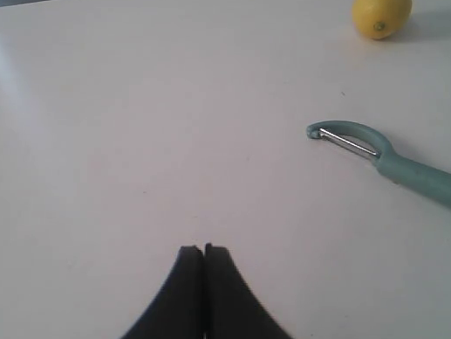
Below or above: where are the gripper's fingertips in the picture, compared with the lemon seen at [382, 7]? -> below
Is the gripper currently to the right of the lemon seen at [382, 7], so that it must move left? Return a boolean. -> false
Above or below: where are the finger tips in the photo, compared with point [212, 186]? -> below
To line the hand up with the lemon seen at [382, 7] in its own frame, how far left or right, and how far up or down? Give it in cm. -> right 18 cm, up 7 cm
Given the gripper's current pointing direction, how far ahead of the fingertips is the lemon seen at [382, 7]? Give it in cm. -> 35 cm
